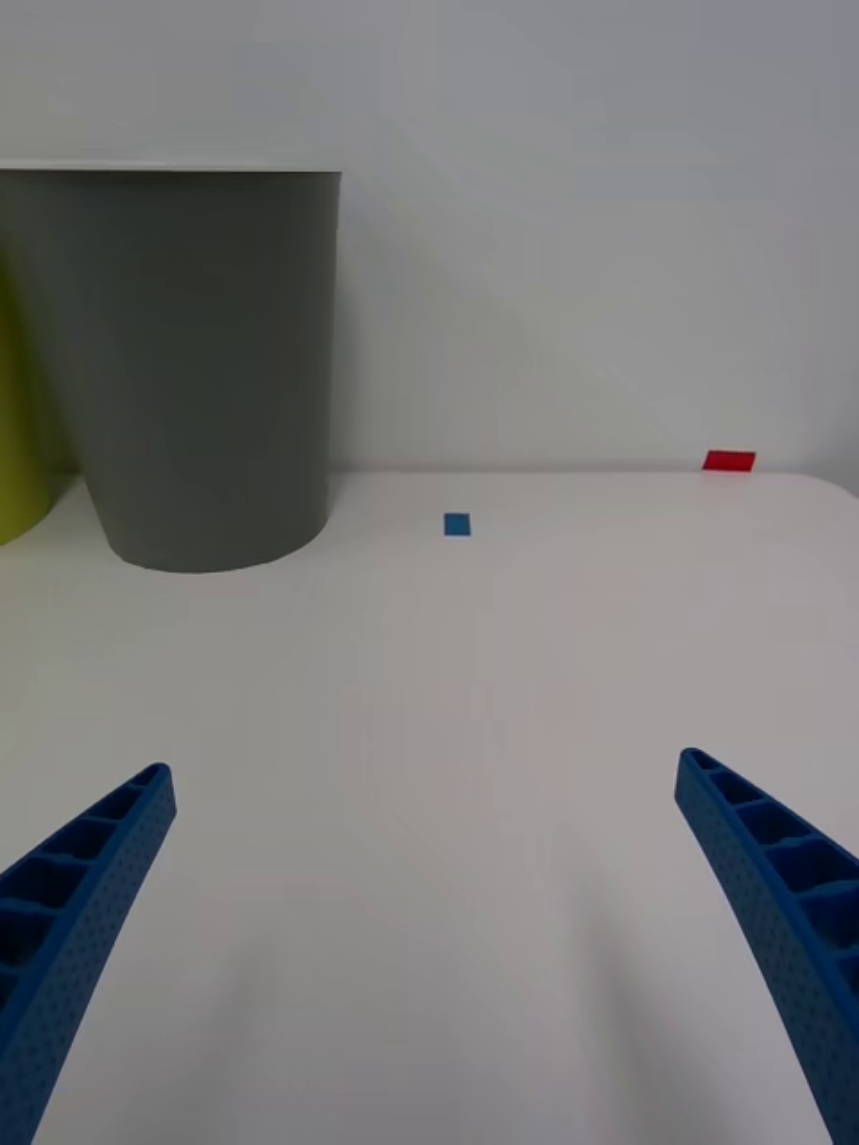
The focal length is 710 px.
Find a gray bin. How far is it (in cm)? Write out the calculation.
Pixel: (188, 360)
Edges: (166, 567), (170, 172)
Size in the image = sqrt((170 - 166)^2 + (567 - 172)^2) = 395 px
Real size ≈ 22.5 cm
Distance = focal length * real size / size in the image = 710 * 22.5 / 395 = 40.4 cm
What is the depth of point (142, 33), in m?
0.45
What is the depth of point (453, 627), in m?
0.40
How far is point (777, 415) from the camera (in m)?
0.60
